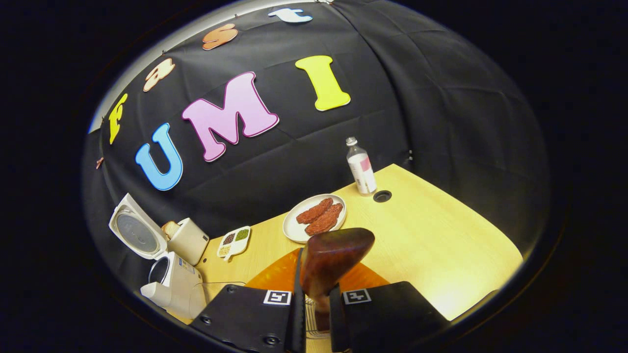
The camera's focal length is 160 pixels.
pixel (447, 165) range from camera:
54.2 centimeters
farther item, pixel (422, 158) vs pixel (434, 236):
Pixel (422, 158)
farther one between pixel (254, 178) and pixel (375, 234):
Pixel (254, 178)
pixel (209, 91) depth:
44.1 centimeters
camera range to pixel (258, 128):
54.9 centimeters
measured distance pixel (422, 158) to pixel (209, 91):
106.7 centimeters
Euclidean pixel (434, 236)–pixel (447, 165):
53.9 centimeters
